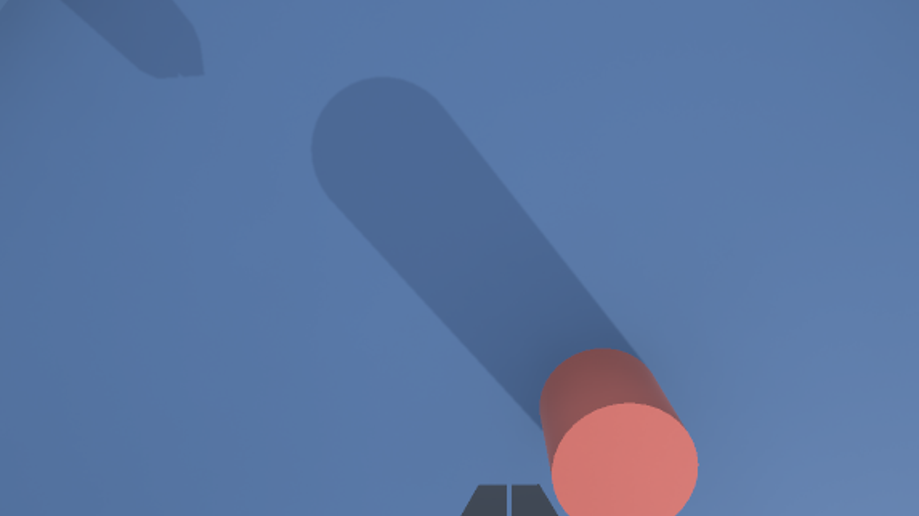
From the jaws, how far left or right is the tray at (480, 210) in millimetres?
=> 6 left
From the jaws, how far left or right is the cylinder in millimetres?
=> 20 right
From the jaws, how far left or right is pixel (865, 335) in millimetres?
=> 80 right
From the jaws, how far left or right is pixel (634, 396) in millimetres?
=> 23 right
